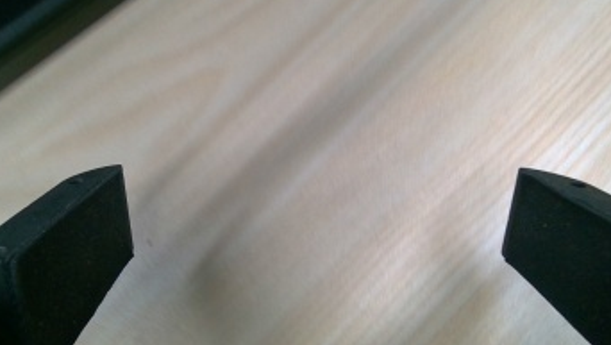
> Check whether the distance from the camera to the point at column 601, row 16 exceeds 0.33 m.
no
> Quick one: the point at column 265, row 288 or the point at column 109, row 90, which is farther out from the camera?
point at column 109, row 90
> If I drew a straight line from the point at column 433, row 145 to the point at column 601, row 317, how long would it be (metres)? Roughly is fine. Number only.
0.10
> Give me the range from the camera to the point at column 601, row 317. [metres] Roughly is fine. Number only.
0.08
